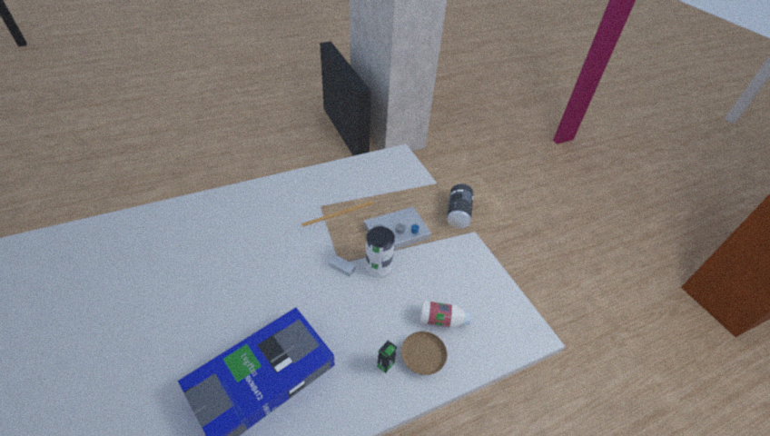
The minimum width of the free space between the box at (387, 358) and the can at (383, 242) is 20.2cm.
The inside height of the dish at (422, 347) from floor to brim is 1.4cm.
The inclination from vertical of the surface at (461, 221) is 0°.
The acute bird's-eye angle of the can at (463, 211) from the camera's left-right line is 79°.
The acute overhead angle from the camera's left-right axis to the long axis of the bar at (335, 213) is 28°.
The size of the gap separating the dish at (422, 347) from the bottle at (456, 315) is 1.9cm.
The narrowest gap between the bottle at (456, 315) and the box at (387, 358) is 10.3cm.
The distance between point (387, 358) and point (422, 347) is 11.8cm.
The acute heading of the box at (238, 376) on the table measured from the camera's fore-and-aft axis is 47°.
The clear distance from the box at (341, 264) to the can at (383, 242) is 2.4cm.
